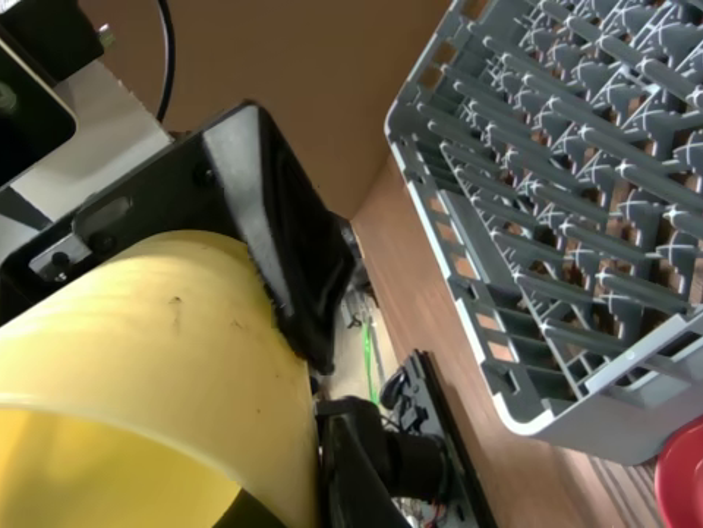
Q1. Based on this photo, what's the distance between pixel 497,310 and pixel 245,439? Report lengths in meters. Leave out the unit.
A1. 0.390

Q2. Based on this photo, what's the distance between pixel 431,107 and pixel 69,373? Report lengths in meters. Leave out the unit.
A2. 0.619

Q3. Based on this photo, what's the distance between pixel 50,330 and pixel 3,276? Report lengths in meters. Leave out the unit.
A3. 0.105

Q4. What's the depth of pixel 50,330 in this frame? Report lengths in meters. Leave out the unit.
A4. 0.071

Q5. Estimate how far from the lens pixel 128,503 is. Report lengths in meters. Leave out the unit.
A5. 0.104

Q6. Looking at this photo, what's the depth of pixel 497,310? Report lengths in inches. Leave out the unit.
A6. 17.0

